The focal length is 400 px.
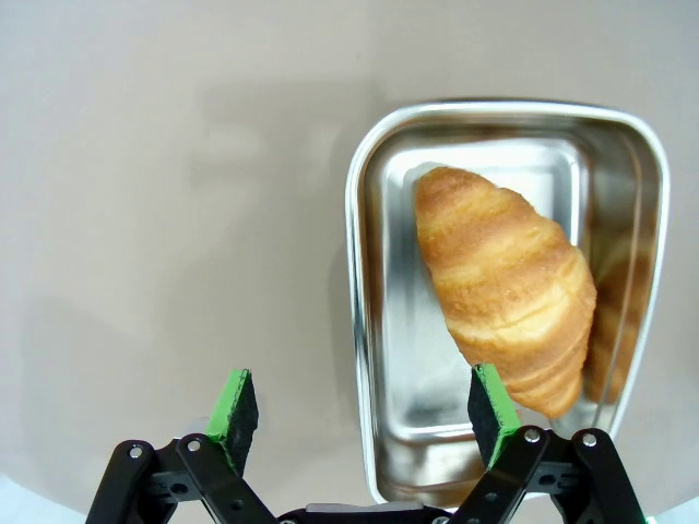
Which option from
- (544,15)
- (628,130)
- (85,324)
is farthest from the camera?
(85,324)

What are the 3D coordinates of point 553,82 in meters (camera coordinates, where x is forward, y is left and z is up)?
(0.156, -0.096, 0.088)

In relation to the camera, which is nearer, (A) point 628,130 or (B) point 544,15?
(A) point 628,130

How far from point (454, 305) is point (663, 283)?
0.508ft

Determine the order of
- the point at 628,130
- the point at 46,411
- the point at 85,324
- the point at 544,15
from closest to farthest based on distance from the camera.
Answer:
the point at 628,130, the point at 544,15, the point at 85,324, the point at 46,411

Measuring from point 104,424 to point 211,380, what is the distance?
0.351 ft

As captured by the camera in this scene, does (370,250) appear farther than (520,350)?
Yes

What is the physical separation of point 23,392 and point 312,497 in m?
0.240

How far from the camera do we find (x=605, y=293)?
16.3 cm

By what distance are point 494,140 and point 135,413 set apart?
0.861 ft

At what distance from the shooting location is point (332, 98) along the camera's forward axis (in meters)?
0.163

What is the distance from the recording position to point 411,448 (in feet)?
0.711

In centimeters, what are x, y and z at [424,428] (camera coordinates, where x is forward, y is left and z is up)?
(21.8, -4.4, -9.5)

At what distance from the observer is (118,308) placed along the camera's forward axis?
0.648 feet

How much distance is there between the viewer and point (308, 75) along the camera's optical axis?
159 mm

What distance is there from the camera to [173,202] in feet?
0.585

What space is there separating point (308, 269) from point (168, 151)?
0.089 m

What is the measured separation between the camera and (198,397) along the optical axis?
215 mm

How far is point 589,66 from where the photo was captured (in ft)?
0.498

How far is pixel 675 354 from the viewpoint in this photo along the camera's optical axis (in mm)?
204

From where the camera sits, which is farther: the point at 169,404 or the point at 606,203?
the point at 169,404

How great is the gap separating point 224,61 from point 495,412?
17.5cm

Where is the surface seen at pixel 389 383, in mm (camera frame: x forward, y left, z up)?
(206, -22, -62)
